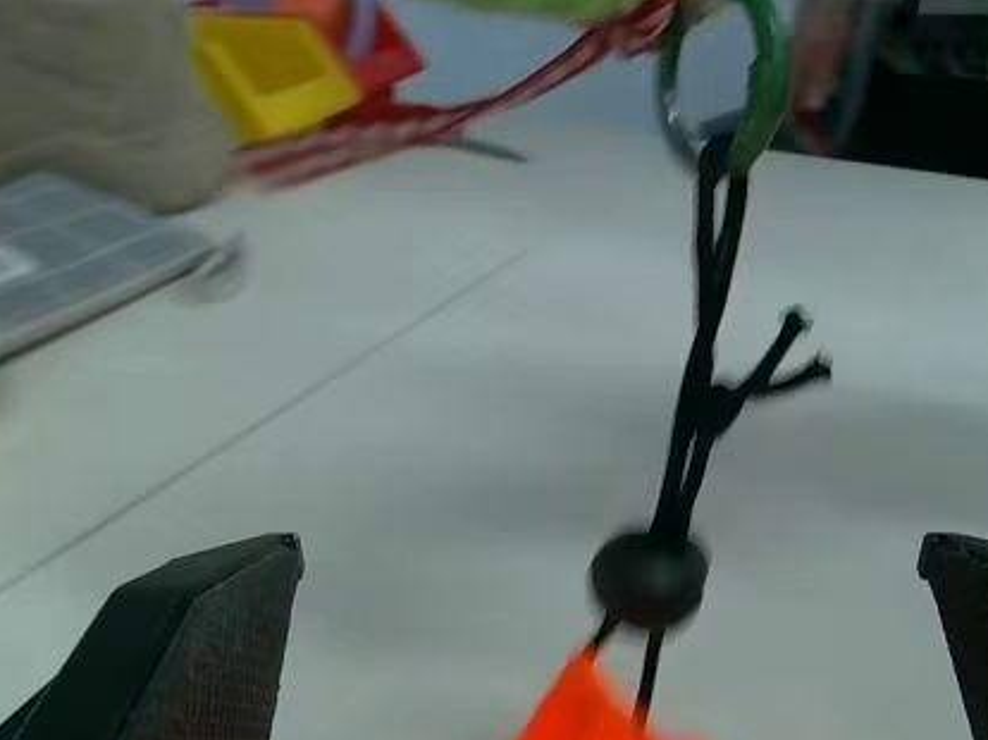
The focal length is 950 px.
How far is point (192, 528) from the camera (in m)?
0.295
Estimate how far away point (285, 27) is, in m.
0.671
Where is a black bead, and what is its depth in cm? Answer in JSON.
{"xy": [647, 578], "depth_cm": 13.4}
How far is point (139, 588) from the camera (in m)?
0.076
